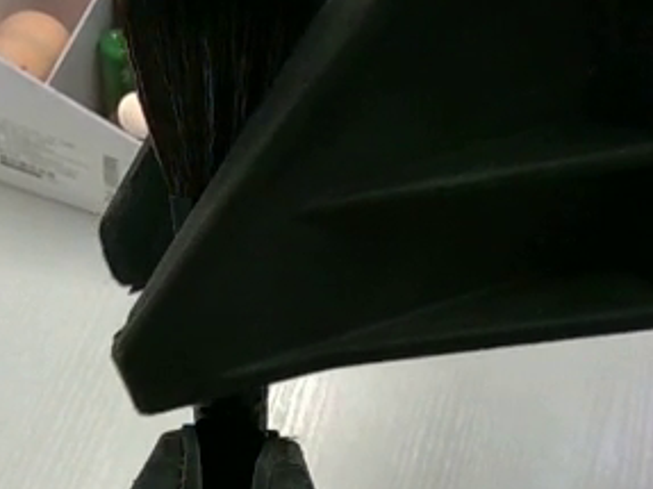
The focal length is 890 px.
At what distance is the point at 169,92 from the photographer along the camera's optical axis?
0.117m

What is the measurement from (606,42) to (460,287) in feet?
0.107

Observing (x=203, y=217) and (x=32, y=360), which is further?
(x=32, y=360)

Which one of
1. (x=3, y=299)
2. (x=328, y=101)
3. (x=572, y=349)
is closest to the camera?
(x=328, y=101)

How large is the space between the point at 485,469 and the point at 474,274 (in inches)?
12.74

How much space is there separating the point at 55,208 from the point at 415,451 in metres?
0.215

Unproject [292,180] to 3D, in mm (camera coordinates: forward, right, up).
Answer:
(106, -4, 7)

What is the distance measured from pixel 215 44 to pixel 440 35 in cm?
3.1

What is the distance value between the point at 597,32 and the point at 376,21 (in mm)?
24

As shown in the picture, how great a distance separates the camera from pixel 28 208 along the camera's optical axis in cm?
44.6

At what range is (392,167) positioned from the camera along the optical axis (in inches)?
4.18

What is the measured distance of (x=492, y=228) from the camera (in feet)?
0.358

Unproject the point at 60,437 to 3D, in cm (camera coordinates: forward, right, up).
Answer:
(38.9, -12.0, -8.7)

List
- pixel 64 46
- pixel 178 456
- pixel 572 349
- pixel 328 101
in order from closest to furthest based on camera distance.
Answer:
pixel 328 101, pixel 178 456, pixel 64 46, pixel 572 349

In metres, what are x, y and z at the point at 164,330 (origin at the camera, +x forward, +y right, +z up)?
(0.113, -0.021, -0.011)

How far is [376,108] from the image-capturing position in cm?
10.3

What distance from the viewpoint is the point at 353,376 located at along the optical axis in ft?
1.408

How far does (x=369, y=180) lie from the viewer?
0.350 ft

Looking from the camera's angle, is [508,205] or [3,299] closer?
[508,205]

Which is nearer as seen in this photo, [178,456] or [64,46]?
[178,456]

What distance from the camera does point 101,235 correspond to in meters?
0.163

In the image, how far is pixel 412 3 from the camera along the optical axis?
0.321ft

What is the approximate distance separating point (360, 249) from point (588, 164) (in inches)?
1.10
